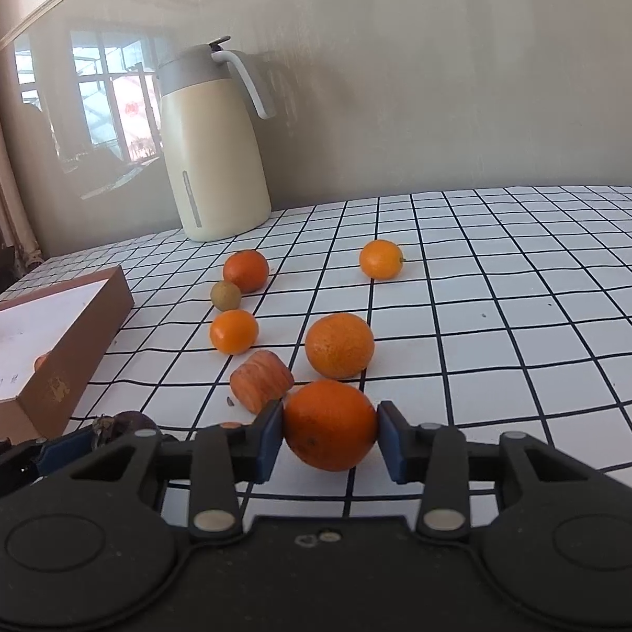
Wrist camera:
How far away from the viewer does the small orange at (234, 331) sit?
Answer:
25.5 centimeters
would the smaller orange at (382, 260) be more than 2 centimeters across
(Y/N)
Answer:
Y
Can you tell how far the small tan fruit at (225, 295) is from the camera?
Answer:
31.2 centimeters
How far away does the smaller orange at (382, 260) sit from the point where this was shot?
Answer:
31.2 centimeters
